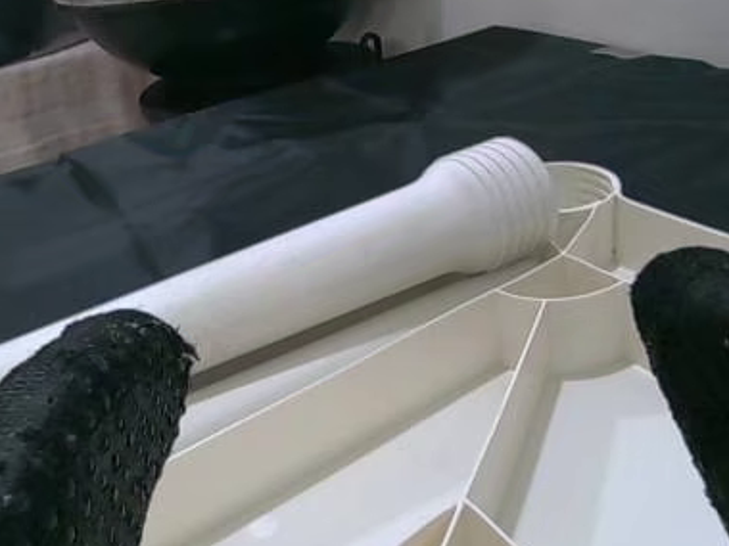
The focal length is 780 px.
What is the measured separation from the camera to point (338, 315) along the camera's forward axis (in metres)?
0.303

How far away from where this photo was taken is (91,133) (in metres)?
0.989

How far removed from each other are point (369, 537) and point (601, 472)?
0.248 feet

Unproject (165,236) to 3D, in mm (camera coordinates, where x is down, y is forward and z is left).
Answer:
(-21, 438, 112)

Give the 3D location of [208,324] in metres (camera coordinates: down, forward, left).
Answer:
(0.019, 0.285, 0.057)

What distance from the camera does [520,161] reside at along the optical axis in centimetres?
31.4

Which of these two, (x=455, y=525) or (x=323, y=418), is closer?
(x=455, y=525)

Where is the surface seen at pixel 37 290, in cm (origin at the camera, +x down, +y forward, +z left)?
(0.9, 40.4, 17.0)

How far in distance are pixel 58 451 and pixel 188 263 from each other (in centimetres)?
34.3

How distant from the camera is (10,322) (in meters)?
0.378

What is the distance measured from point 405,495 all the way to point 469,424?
0.039 m

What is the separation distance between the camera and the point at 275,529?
238 mm

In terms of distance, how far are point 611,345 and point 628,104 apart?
28.5cm

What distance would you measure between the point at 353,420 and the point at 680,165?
26.1cm

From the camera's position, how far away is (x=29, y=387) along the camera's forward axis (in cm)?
7.6

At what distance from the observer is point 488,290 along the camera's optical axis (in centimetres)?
32.0

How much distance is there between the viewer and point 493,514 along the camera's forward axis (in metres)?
0.231

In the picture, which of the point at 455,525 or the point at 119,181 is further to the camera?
the point at 119,181

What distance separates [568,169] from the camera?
0.376 m

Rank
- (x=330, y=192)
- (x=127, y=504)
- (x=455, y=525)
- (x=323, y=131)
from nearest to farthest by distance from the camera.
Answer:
1. (x=127, y=504)
2. (x=455, y=525)
3. (x=330, y=192)
4. (x=323, y=131)

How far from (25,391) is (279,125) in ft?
1.739

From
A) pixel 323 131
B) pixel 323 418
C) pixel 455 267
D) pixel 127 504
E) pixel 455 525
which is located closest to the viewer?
pixel 127 504

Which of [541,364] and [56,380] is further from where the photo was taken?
[541,364]
